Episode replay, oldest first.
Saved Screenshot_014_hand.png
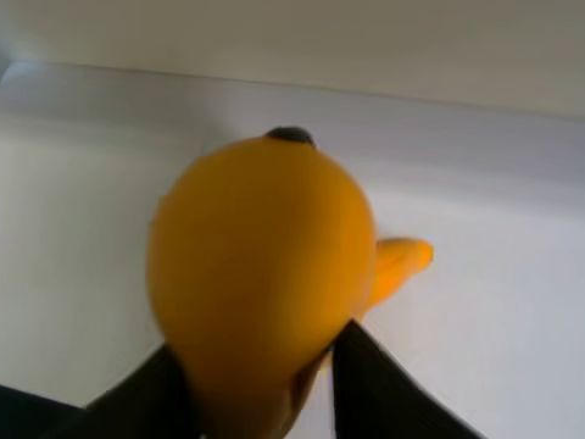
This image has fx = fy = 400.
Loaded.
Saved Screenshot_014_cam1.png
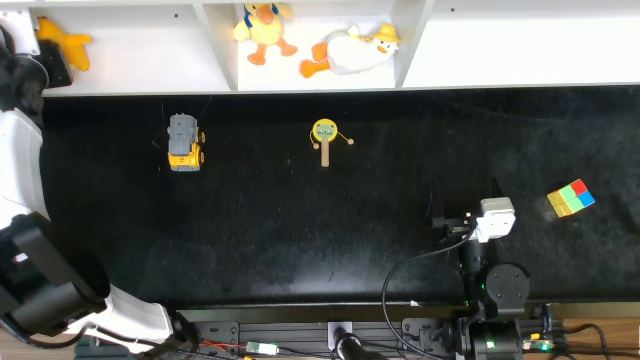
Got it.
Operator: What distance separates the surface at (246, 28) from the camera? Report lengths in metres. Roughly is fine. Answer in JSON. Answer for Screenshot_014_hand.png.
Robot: {"estimate_m": 0.21}
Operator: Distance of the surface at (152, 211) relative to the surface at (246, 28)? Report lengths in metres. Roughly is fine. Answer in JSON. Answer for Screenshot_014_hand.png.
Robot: {"estimate_m": 0.11}
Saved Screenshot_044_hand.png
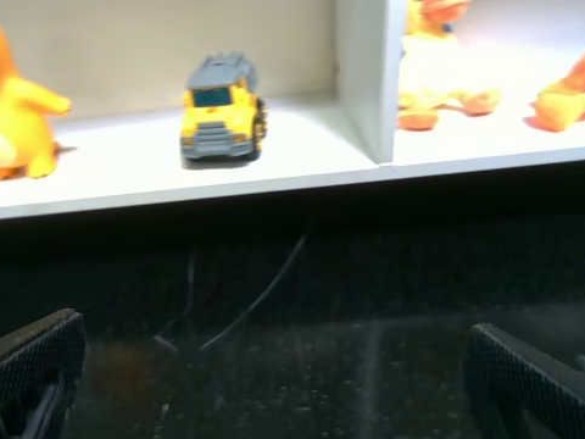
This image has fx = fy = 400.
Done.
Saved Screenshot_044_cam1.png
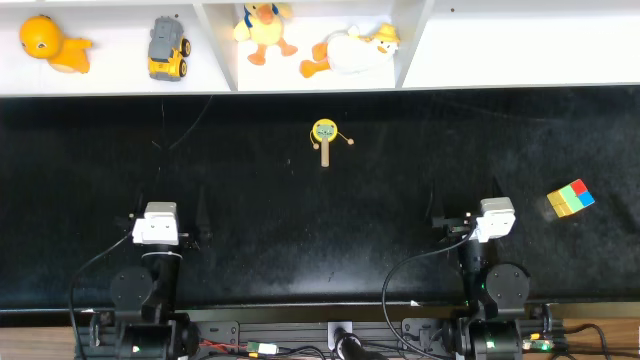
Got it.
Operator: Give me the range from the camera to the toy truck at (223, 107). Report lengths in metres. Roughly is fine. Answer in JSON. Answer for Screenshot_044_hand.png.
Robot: {"estimate_m": 0.29}
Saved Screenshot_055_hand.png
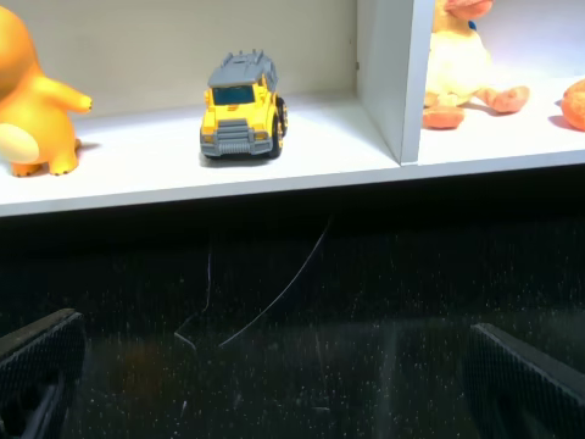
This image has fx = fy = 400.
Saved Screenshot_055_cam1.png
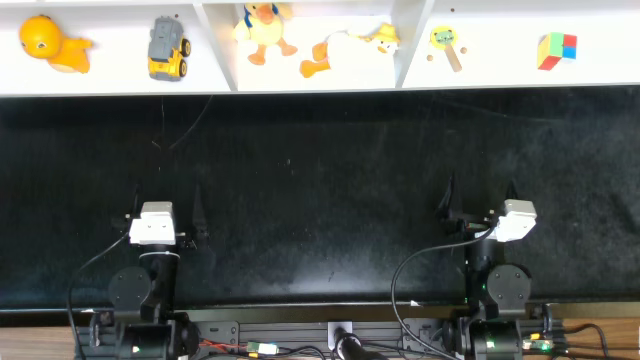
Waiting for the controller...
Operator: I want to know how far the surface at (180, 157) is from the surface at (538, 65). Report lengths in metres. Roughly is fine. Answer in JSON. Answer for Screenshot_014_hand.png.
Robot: {"estimate_m": 0.19}
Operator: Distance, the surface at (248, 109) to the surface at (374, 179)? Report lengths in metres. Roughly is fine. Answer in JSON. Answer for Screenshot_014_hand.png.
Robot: {"estimate_m": 0.09}
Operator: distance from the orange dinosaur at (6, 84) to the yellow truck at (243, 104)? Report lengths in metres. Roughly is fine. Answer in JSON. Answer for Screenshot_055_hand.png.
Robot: {"estimate_m": 0.18}
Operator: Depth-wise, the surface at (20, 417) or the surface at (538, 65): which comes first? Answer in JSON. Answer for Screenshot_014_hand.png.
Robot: {"estimate": "surface at (20, 417)"}
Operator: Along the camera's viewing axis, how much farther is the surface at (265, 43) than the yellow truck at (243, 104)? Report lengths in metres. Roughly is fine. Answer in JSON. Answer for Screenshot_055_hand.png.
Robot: {"estimate_m": 0.13}
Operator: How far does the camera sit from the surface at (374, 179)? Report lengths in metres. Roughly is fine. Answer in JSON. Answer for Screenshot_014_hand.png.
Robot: {"estimate_m": 0.21}
